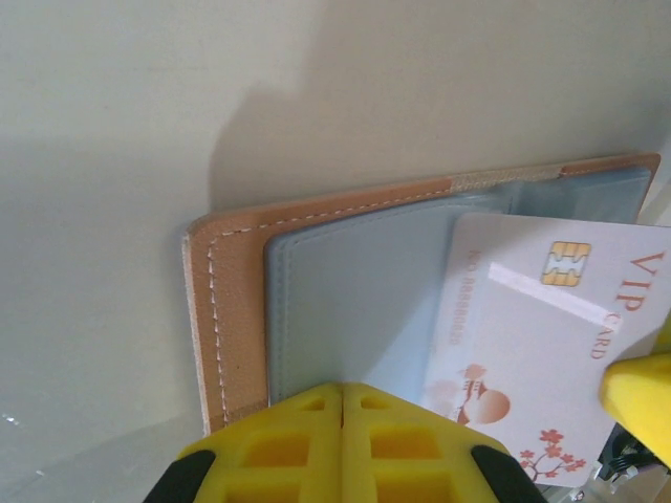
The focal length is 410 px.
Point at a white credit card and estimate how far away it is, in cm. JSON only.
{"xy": [550, 299], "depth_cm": 10.0}
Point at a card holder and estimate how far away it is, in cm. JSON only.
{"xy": [354, 283], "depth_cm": 8.3}
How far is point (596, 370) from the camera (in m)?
0.108
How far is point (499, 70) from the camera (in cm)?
8.9
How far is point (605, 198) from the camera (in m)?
0.124
